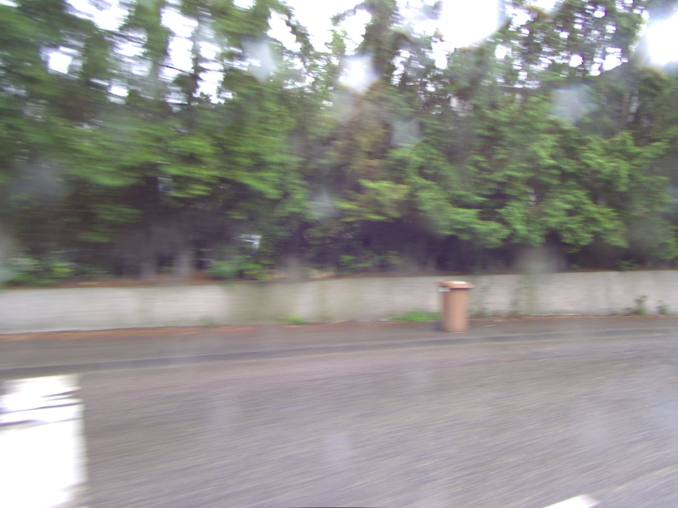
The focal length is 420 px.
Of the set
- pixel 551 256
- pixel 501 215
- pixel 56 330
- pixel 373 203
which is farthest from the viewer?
pixel 551 256

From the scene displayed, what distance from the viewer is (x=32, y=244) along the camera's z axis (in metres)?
6.57

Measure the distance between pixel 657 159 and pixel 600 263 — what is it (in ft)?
11.7

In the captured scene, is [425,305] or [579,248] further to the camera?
[579,248]

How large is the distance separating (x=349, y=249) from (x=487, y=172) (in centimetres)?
340

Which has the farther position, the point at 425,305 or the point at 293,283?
the point at 425,305

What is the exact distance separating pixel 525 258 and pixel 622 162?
323 centimetres

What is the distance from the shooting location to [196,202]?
25.1ft

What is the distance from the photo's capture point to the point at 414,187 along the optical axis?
878 centimetres

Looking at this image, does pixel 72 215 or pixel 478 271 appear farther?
pixel 478 271

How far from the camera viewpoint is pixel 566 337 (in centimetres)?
825

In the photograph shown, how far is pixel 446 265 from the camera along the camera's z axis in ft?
34.5

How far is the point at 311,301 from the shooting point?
332 inches

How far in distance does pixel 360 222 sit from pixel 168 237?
4180 mm

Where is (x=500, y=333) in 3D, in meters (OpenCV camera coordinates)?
(3.03, 1.43, 7.81)

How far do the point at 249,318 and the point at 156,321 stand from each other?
5.28ft

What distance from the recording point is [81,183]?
275 inches

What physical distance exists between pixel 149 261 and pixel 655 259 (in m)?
14.3

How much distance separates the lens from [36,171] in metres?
6.94

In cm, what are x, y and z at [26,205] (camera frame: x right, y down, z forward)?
(-507, -75, 678)

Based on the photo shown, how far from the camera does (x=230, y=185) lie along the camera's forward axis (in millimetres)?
7908

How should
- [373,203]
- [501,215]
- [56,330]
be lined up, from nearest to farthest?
[56,330]
[373,203]
[501,215]

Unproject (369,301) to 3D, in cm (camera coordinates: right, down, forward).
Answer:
(65, 98, 895)
